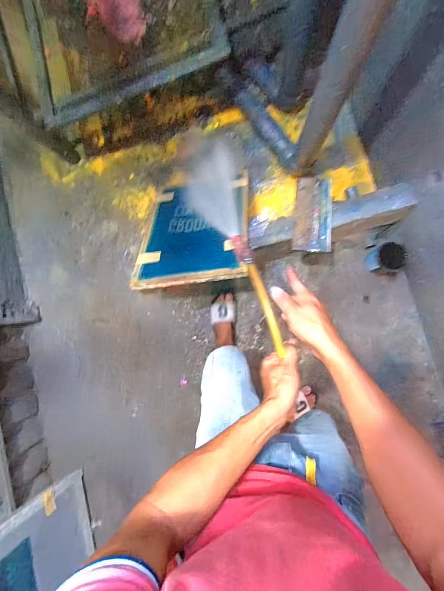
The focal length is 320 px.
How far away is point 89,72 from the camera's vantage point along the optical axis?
4.324 ft

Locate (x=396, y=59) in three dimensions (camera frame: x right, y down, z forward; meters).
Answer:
(0.501, -0.677, 0.910)

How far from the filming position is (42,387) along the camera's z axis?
1.397 m

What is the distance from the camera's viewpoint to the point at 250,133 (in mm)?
1395

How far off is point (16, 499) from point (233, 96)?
180.9 cm

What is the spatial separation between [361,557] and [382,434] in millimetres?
128

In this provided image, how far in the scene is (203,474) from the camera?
1.386 ft

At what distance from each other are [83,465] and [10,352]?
22.96 inches

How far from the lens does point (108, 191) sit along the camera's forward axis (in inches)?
55.45

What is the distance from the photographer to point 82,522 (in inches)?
49.94

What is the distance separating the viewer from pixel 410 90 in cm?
91.1

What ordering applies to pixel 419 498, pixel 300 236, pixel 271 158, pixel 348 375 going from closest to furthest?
1. pixel 419 498
2. pixel 348 375
3. pixel 300 236
4. pixel 271 158

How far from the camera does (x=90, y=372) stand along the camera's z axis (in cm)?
139.4

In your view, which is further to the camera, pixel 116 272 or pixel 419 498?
pixel 116 272

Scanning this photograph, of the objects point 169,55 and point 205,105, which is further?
point 205,105

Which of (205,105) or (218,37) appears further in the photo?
(205,105)

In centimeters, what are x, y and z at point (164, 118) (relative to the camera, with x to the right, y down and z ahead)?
(-25.4, -78.1, 139.6)

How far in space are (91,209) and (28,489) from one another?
3.845 ft

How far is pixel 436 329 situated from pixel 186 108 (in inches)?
52.34

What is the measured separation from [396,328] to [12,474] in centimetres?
156.5

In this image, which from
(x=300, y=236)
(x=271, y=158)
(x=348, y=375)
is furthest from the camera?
(x=271, y=158)

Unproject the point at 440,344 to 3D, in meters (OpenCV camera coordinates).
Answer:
(0.758, 0.170, 1.104)

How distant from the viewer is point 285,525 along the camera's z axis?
1.135 ft
